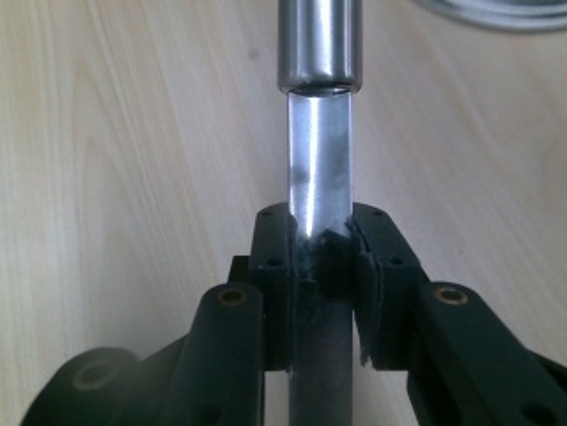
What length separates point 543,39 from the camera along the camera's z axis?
0.168 m

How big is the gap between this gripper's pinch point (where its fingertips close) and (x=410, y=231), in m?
0.054

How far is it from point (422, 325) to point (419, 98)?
0.124 meters

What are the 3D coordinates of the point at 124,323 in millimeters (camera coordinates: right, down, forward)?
(-62, 43, 150)

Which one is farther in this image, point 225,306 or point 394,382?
point 394,382

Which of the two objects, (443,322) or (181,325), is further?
(181,325)

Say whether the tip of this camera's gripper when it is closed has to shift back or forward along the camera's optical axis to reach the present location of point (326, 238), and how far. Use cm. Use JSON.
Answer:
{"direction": "back", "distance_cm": 2.0}

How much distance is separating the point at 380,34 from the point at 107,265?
0.156 m

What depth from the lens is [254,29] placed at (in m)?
0.182

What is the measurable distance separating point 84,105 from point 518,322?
7.95 inches

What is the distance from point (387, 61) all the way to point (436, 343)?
5.63 inches

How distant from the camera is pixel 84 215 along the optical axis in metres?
0.163

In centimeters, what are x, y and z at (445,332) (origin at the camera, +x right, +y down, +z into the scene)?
(2.5, 1.9, 5.9)

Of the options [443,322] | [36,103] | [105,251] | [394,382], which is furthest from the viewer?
[36,103]

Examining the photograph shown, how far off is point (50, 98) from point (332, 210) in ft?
0.521

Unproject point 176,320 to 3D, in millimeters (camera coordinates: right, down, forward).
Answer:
(-41, 41, 148)

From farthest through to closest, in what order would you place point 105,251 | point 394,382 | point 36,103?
point 36,103
point 105,251
point 394,382

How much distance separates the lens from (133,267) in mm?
155

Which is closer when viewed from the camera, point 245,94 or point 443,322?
point 443,322

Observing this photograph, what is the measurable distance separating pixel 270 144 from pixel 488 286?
0.334 ft

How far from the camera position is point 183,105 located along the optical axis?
17.4 cm

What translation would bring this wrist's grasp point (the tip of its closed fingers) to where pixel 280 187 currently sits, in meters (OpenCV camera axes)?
(-0.011, -0.017, 0.047)

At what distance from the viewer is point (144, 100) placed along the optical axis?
0.577 feet

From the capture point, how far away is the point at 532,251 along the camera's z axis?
0.471ft

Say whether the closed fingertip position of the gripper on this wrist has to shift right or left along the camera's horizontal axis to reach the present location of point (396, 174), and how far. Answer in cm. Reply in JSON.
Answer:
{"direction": "right", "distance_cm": 3.6}

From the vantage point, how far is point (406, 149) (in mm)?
159

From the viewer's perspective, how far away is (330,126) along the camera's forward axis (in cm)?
9.1
